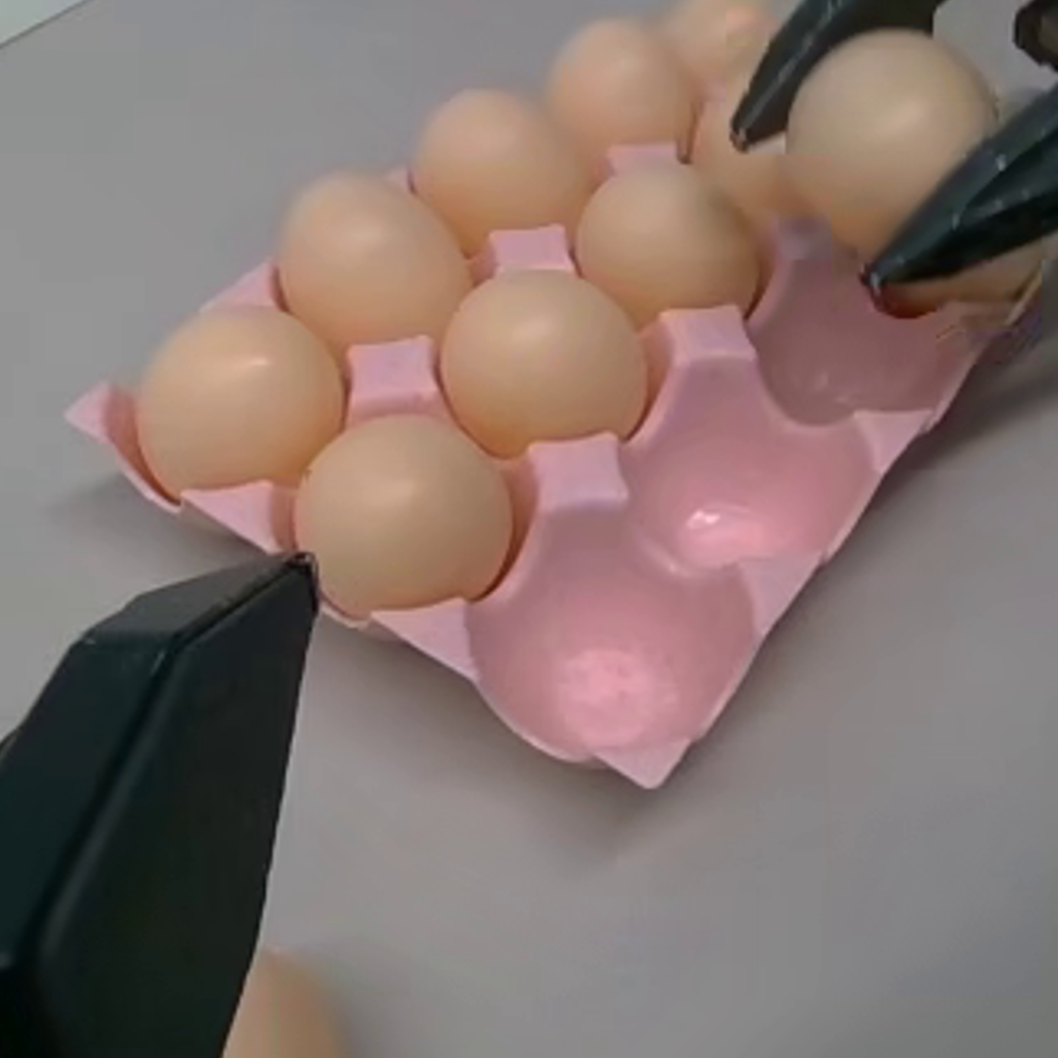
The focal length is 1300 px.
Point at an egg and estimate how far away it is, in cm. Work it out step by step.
Pixel: (543, 359)
Edge pixels: (440, 377), (638, 342)
Size in pixels = sqrt((638 - 440)^2 + (377 - 342)^2) = 201 px
Physical size ≈ 3.9 cm
Depth = focal length * physical size / size in pixels = 1300 * 3.9 / 201 = 25.2 cm
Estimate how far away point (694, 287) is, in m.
0.268
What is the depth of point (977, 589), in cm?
26.2
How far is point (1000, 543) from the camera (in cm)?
27.1
